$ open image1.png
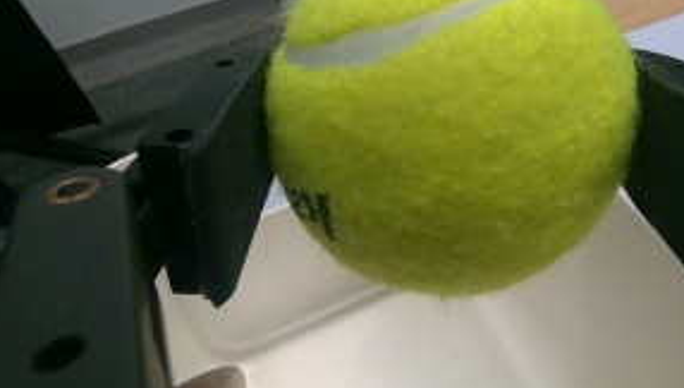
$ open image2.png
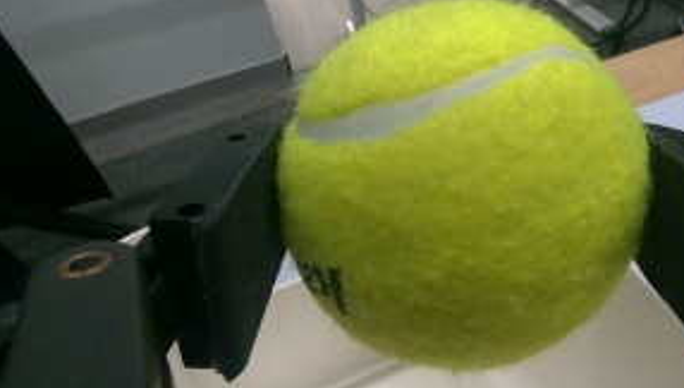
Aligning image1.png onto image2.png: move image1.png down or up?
down

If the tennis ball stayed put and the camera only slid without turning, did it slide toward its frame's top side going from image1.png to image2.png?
yes

